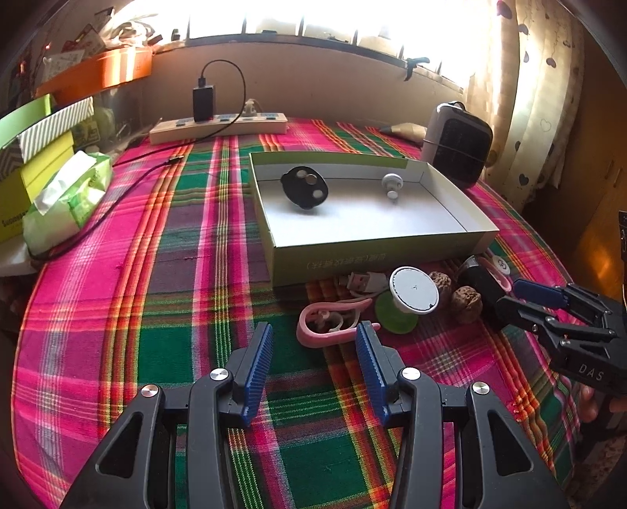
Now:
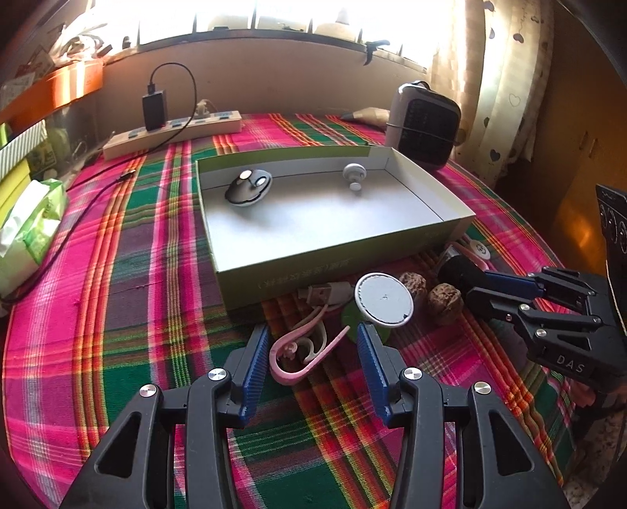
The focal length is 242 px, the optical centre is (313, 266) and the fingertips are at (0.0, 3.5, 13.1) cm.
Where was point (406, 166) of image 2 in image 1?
[439, 182]
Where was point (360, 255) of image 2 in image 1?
[396, 252]
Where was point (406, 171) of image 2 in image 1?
[439, 186]
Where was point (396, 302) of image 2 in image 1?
[425, 293]
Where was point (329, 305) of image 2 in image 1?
[365, 293]
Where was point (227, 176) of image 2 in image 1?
[277, 171]
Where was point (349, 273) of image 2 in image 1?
[385, 267]
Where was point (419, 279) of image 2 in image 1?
[446, 277]
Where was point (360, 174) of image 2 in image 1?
[397, 184]
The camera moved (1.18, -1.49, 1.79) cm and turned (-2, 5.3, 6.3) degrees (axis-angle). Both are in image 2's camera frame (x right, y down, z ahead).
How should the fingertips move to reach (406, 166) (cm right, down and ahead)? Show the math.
Same point in image 1: (439, 182)
Lens distortion: too large to triangulate
Depth by eye ~ 26.7 cm
Right of the camera ~ 11.6 cm
Down from the camera ~ -12.4 cm
From the fingertips = (right, down, depth) - fingertips = (11.6, -12.4, 26.7) - (0.0, 3.5, 13.1) = (11.6, -15.9, 13.6) cm
Between the fingers? no
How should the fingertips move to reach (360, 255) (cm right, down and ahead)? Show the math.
Same point in image 1: (396, 252)
Lens distortion: small
With the camera's turn undone = (396, 252) rotated by (2, -5.3, -6.3) degrees = (370, 236)
Disparity in y = 236 - 255 = -19 px
Pixels from centre = 236 - 266 = -30 px
Depth = (focal length * move down - pixels from centre * move ahead) / disparity = (242 * (-1.49) - (-30) * 1.79) / (-19) = (-360.58 - (-53.7)) / (-19) = -306.88 / (-19) = 16.2 cm
Right of the camera = (x - centre x) * depth / focal length = (360 - 313) * 16.2 / 242 = 3.1 cm
Down from the camera = (y - centre y) * depth / focal length = (255 - 266) * 16.2 / 242 = -0.7 cm
From the fingertips = (right, down, depth) - fingertips = (3.1, -0.7, 16.2) - (0.0, 3.5, 13.1) = (3.1, -4.2, 3.1) cm
Between the fingers? no
